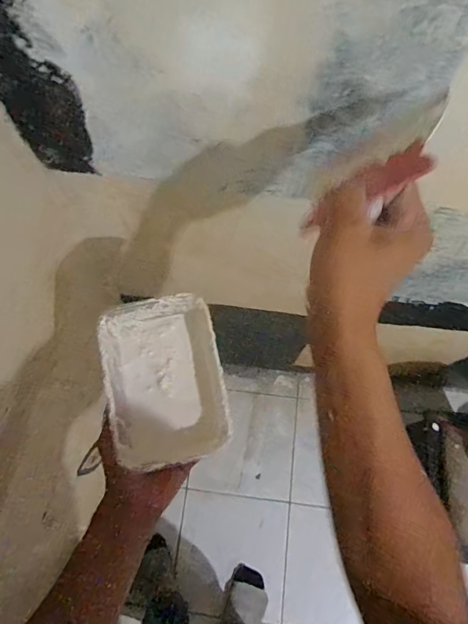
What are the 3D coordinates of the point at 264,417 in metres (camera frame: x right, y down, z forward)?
(0.090, 0.311, 1.265)

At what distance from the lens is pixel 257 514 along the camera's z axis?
120.3cm

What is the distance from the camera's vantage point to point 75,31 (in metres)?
0.335

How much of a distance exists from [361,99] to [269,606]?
119.3 cm

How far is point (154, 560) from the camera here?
1146 millimetres

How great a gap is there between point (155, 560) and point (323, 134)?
115.2 centimetres

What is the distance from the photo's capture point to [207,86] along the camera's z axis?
0.365m

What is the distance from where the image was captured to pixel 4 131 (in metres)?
0.426

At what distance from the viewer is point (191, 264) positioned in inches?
30.18

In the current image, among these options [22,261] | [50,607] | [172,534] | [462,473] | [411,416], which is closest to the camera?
[50,607]

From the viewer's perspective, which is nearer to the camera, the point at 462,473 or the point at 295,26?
the point at 295,26

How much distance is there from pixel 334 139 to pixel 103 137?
240mm

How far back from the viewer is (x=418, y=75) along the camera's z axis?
1.116ft

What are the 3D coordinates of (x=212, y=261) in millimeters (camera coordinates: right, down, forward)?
(-39, -91, 778)

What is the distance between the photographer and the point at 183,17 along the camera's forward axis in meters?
0.317

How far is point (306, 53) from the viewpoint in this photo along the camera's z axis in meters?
0.329

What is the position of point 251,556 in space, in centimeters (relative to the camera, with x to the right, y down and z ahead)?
(4.7, 66.2, 116.0)

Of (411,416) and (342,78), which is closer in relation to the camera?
(342,78)

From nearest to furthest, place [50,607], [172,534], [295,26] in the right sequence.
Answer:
1. [295,26]
2. [50,607]
3. [172,534]

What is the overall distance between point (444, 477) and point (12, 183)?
3.073ft

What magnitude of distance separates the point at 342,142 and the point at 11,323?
0.405 meters

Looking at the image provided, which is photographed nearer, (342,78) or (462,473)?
(342,78)

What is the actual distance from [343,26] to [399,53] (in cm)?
5.0
